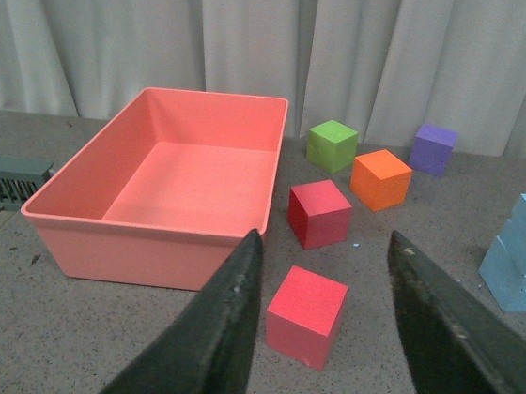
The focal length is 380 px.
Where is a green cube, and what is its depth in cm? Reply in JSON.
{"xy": [331, 140], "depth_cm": 61.7}
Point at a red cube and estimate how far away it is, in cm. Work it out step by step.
Pixel: (303, 313)
Endpoints: (288, 356), (320, 276)
Span in the image = √((320 - 288)² + (356 - 276)²) = 86 px
Physical span ≈ 8.1 cm
Distance from the camera = focal length × physical span / span in the image = 380 × 8.1 / 86 = 35.8 cm
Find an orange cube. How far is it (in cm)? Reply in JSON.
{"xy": [381, 177], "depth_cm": 52.8}
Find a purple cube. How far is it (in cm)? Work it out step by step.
Pixel: (435, 141)
Endpoints: (425, 172), (439, 127)
Span in the image = √((439 - 425)² + (172 - 127)²) = 47 px
Physical span ≈ 8.4 cm
Distance from the camera = focal length × physical span / span in the image = 380 × 8.4 / 47 = 67.9 cm
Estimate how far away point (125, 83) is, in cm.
73.9
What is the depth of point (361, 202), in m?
0.58
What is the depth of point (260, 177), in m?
0.61
